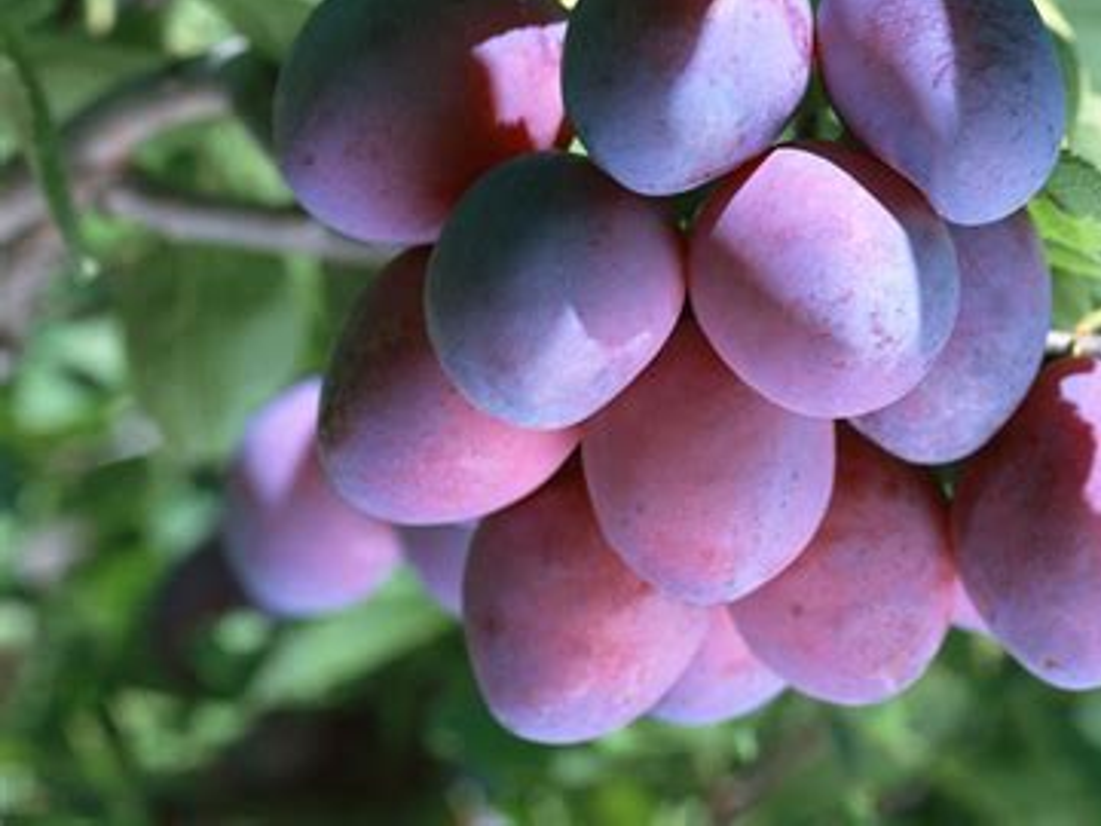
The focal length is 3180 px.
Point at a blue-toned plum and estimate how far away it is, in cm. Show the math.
Pixel: (1078, 527)
Edge pixels: (1075, 689), (1078, 359)
Apparent size = sqrt((1078 - 1075)^2 + (689 - 359)^2) = 330 px
True size: about 5.2 cm
Depth = focal length * true size / apparent size = 3180 * 5.2 / 330 = 50.1 cm
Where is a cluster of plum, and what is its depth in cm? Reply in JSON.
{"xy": [732, 386], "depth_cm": 47.6}
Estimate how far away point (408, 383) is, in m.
0.485
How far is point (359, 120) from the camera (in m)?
0.482
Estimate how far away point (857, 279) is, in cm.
45.6
